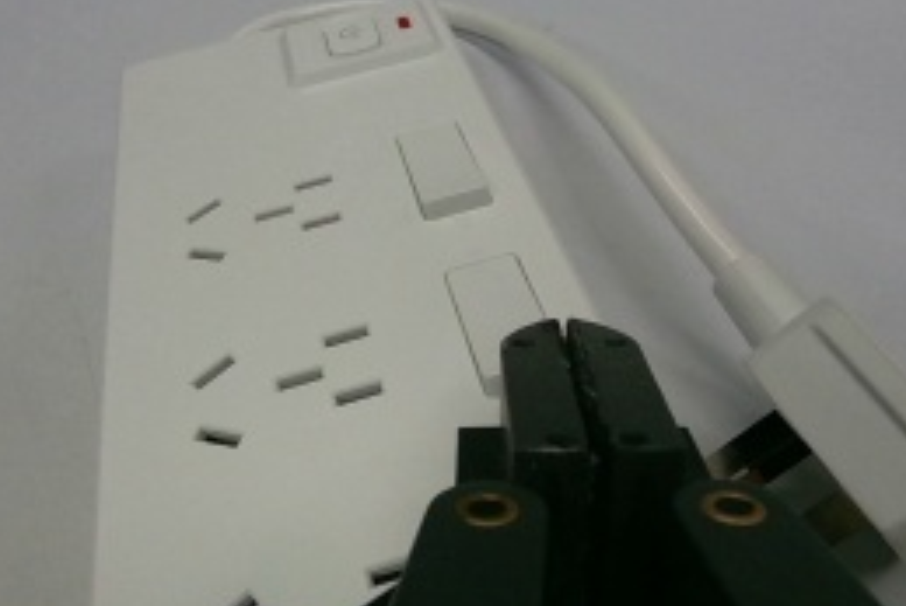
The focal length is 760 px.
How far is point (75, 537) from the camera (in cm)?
13.8
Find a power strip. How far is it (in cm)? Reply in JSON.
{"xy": [264, 373], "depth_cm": 12.6}
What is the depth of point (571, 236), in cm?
17.5
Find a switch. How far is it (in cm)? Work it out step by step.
Position in the image: (498, 320)
Edges: (463, 335), (539, 308)
Apparent size = √((539 - 463)² + (335 - 308)²) = 81 px
Physical size ≈ 1.4 cm
Distance = focal length × physical size / apparent size = 760 × 1.4 / 81 = 13.1 cm
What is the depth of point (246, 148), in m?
0.168
